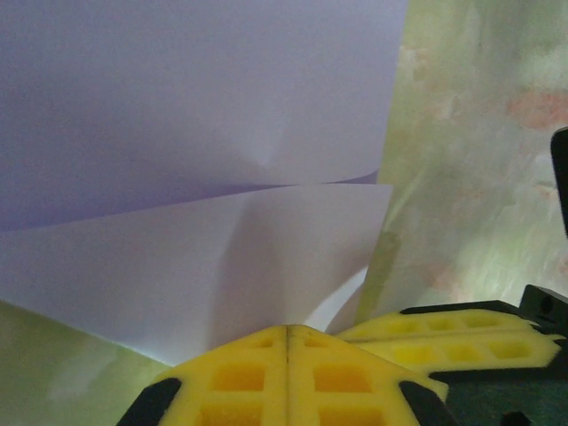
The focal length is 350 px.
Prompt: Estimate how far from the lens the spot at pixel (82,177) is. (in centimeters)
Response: 5.5 centimeters

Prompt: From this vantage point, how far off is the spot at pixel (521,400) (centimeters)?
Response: 7.5 centimeters

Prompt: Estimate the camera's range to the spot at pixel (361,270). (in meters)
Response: 0.112 meters

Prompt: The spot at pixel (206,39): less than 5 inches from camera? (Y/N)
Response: Y

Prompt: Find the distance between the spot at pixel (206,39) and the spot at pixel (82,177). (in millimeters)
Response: 32 millimeters

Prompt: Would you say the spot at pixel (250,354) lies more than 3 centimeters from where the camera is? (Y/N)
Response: Y

